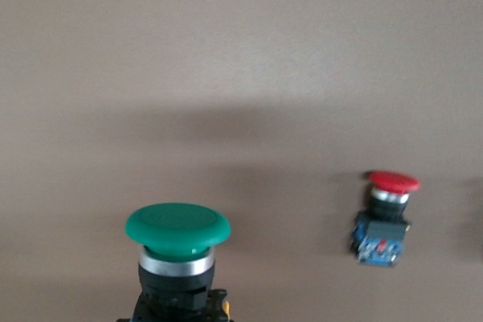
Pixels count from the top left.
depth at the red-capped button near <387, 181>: 29cm
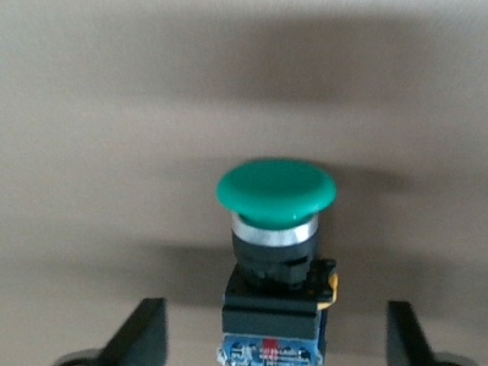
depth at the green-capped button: 15cm
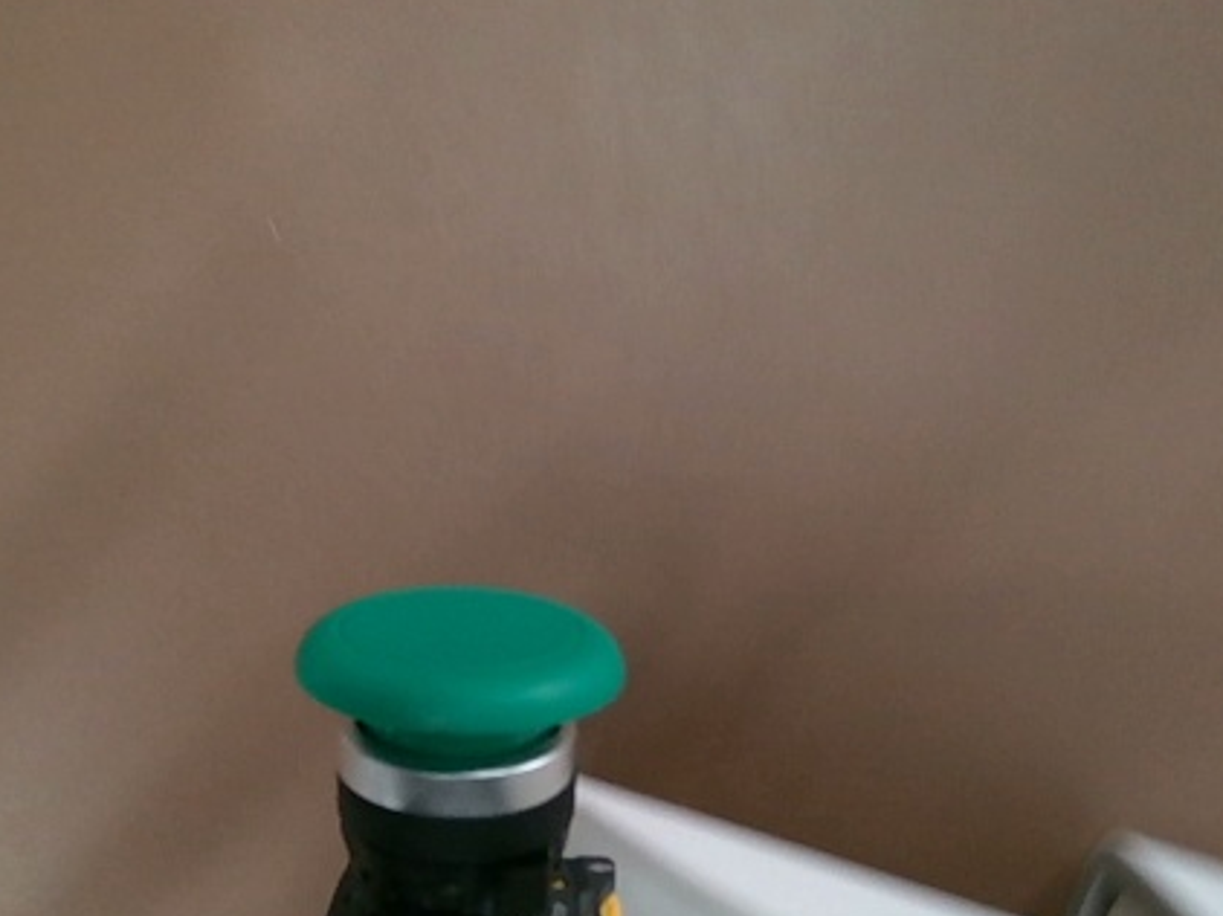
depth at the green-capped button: 13cm
